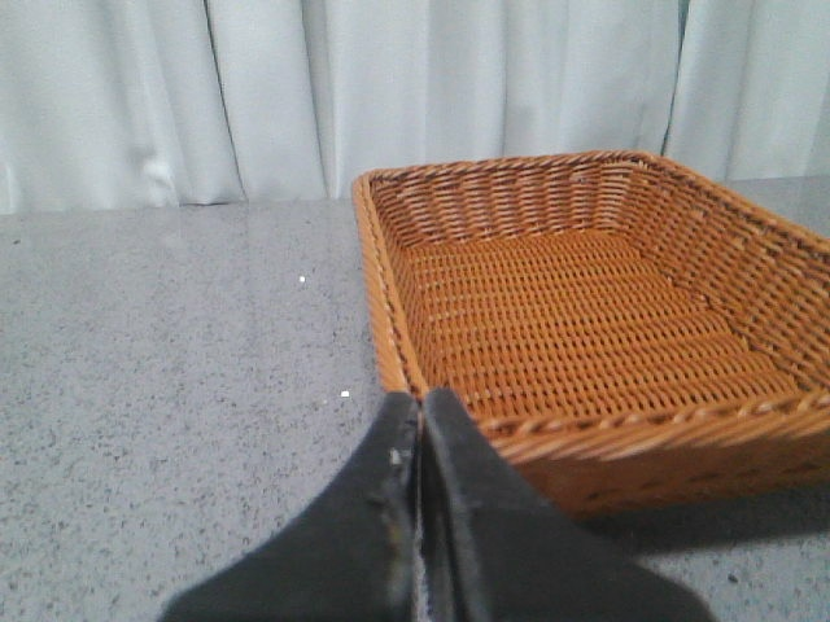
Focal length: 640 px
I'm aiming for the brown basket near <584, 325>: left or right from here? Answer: right
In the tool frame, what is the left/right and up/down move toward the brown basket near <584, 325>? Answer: right by 10.1 cm; down by 8.1 cm
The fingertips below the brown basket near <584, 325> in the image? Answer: yes
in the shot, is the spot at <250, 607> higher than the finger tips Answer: no
